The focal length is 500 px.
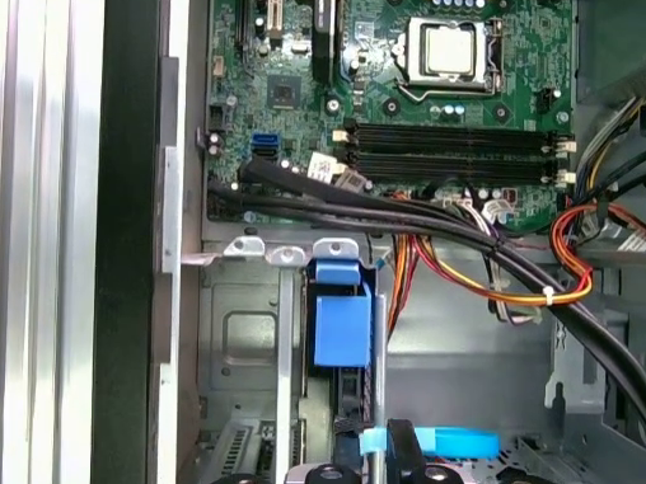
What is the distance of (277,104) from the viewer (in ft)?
1.09

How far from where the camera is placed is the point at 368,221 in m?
0.26

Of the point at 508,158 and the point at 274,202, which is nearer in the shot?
the point at 274,202

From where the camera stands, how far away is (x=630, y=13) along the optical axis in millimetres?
290

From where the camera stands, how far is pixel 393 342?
34.7cm

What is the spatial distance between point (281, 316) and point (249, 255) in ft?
0.09

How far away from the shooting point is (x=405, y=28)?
0.34 metres

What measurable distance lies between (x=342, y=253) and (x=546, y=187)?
21.2cm

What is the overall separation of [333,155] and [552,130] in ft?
0.48

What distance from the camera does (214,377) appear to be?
341 millimetres

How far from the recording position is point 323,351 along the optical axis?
189mm

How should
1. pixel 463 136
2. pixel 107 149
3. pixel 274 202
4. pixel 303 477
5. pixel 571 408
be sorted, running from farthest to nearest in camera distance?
pixel 463 136
pixel 571 408
pixel 274 202
pixel 107 149
pixel 303 477

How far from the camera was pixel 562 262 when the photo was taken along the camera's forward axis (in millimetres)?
292

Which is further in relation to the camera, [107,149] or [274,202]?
[274,202]

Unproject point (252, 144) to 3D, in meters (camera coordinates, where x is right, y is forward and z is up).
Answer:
(-0.045, 0.326, 0.063)

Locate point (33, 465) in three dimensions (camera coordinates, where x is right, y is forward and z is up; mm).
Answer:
(-193, 341, -150)

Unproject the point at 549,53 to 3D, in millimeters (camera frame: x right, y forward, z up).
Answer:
(157, 339, 130)

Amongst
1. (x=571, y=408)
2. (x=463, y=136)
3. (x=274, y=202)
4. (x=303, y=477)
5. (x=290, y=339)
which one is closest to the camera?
(x=303, y=477)

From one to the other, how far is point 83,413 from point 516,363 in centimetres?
30.1

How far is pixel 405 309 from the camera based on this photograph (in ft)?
1.14

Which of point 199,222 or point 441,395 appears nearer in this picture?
point 199,222

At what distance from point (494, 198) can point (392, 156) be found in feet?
0.23

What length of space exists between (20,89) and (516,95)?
0.34 meters
